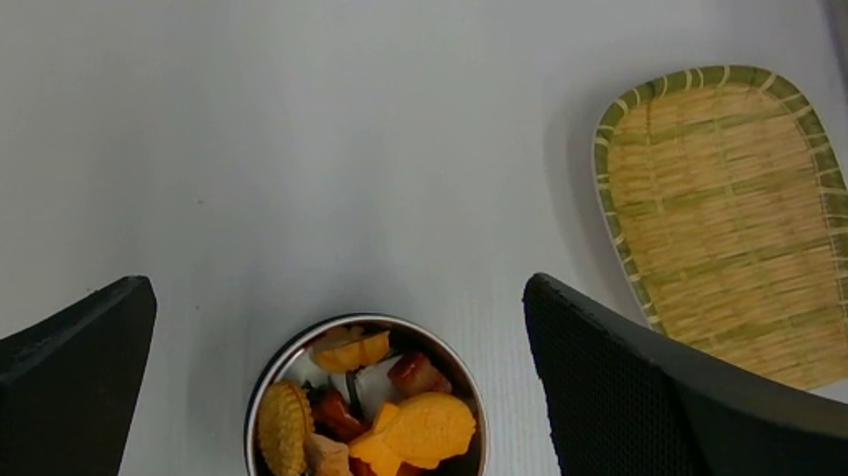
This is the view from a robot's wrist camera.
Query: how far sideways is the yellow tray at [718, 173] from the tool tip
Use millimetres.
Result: 253 millimetres right
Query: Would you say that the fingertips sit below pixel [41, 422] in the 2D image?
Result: No
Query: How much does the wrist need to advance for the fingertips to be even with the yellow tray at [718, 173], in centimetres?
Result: Approx. 20.8 centimetres
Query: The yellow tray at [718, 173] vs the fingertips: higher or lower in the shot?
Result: Higher
